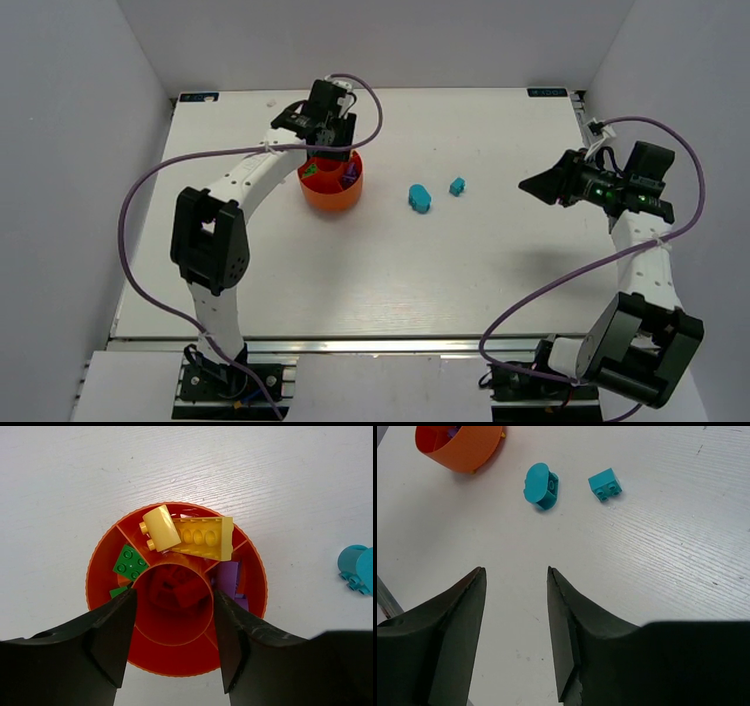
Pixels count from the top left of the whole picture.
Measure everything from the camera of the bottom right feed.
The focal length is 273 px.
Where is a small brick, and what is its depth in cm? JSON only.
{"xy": [605, 485], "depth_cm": 33.4}
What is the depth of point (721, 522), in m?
0.282
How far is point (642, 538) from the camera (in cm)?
32.2
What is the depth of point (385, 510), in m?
0.683
